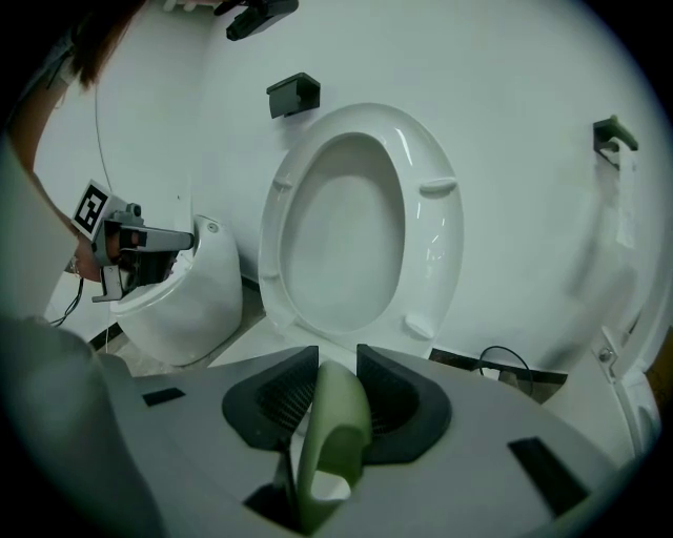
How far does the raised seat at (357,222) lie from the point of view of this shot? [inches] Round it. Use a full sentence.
From the lens, the raised seat at (357,222) is about 11 in away.
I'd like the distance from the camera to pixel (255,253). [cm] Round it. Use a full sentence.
In this image, the depth of pixel (255,253) is roughly 91 cm.
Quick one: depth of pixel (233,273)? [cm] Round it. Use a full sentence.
Pixel (233,273) lies at roughly 67 cm from the camera.
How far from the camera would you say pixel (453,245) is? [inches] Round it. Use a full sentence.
From the lens, pixel (453,245) is about 6 in away.
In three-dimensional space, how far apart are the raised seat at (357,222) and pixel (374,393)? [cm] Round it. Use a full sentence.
The segment joining the raised seat at (357,222) and pixel (374,393) has a length of 24 cm.
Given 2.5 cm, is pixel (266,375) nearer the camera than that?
No.
